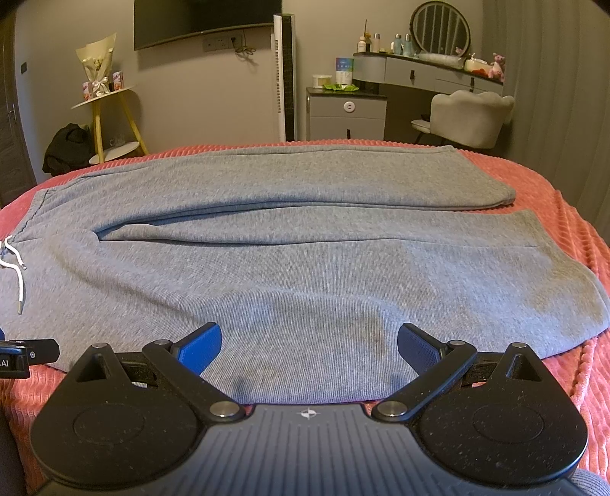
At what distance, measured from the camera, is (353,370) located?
0.620ft

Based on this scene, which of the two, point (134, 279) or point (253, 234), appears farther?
point (253, 234)

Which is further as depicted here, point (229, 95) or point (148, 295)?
point (229, 95)

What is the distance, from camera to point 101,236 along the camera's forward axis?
1.061ft

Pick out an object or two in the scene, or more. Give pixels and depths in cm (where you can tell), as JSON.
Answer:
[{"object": "pale chair", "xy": [469, 115], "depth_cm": 109.7}, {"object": "grey cabinet", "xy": [345, 113], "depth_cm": 132.0}, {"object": "yellow-legged side table", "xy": [111, 115], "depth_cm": 158.6}, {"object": "drawstring", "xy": [15, 267]}, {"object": "black bag", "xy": [67, 147]}, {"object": "tower fan", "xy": [284, 76], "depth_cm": 135.4}]

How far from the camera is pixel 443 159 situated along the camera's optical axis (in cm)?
51.6

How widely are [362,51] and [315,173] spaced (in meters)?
1.468

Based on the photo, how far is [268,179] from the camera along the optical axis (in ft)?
1.419

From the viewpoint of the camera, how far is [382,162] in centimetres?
49.7

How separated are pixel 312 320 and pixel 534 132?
1.611 metres

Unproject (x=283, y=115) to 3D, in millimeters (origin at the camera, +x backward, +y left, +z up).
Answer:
(-1484, 137, 818)

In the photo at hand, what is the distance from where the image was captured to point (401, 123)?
4.617 feet

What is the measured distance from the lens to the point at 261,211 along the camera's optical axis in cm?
34.7

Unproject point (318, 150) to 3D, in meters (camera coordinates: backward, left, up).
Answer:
(-0.536, -0.021, 0.212)

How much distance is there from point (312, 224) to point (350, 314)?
138 mm

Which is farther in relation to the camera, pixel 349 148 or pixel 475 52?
pixel 475 52

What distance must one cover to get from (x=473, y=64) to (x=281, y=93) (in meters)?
1.266

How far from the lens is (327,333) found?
21.2cm
